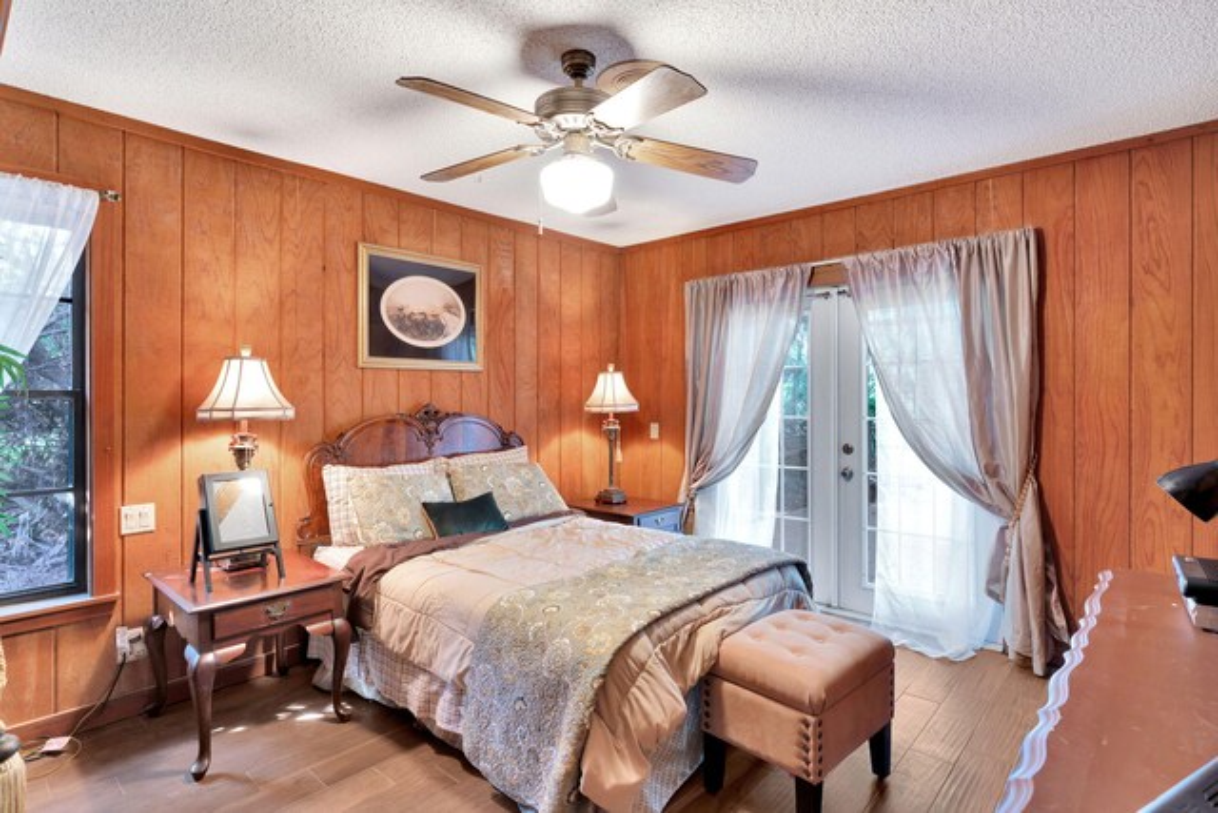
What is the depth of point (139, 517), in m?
2.773
